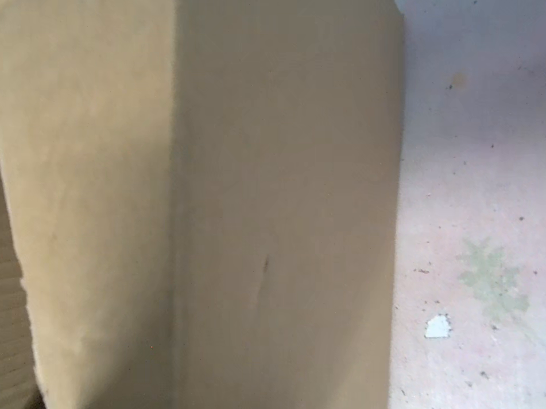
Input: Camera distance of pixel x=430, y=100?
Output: approx. 19.8 cm
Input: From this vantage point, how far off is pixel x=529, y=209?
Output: approx. 18.3 cm
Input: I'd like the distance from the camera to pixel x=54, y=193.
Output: approx. 7.6 cm
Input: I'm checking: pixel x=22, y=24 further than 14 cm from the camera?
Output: no
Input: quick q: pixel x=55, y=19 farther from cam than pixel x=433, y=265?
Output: no
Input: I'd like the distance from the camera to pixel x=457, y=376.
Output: approx. 19.4 cm
